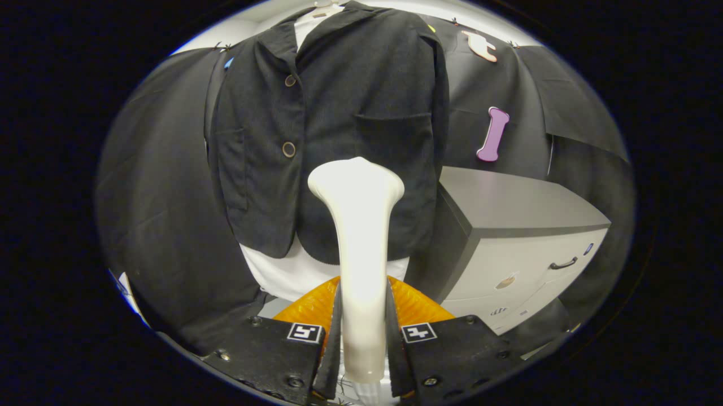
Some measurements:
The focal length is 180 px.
**Question:** Which is farther away in this picture, the point at (331, 256) or the dark button-front jacket seen at (361, 113)?
**Answer:** the point at (331, 256)

**Question:** Between the cream garment steamer seen at (359, 237) and the white shirt seen at (293, 273), what's closest to the camera?
**Answer:** the cream garment steamer

**Question:** At what distance from the camera does the point at (294, 119) appear, in centimetres? A rough figure will do. Write numbers in words.
**Answer:** twenty centimetres

**Question:** In this picture, how far from the camera is the point at (255, 142), in centimetres? A rough figure will do. Write numbers in words.
**Answer:** twenty-one centimetres

**Question:** I need to know if the point at (397, 174) is closer than 50 centimetres to the camera.
**Answer:** yes

**Question:** Is the point at (295, 173) nearer to the camera than the point at (361, 314), or the other way round?
**Answer:** the point at (361, 314)

